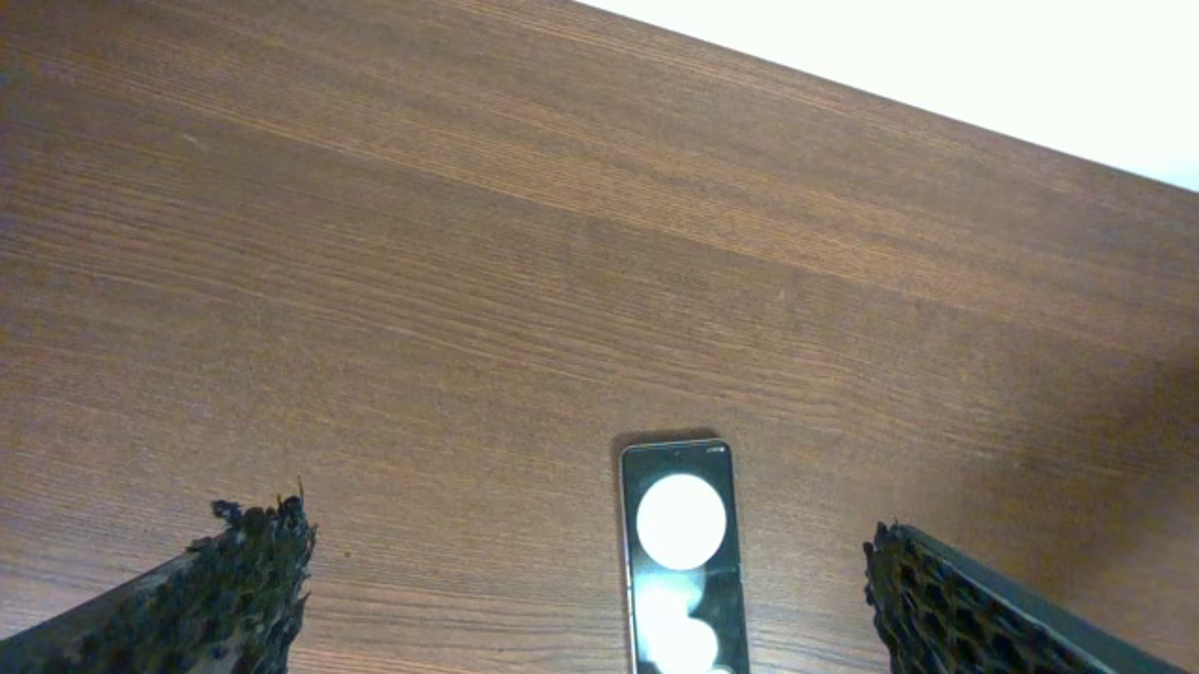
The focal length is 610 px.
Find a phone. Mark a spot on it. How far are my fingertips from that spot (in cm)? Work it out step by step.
Where the fingertips would meet: at (594, 553), depth: about 9.5 cm
Phone: at (688, 639), depth: about 36.2 cm
Ahead = object depth - fingertip depth = 36.2 - 9.5 = 26.7 cm
Right of the fingertips: about 5.4 cm
Down from the fingertips: about 14.6 cm
Total distance = sqrt(ahead^2 + right^2 + down^2) = sqrt(26.7^2 + 5.4^2 + 14.6^2) = 30.9 cm
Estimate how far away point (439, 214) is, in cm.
37.7
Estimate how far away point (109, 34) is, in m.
0.356
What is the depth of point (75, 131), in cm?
34.5
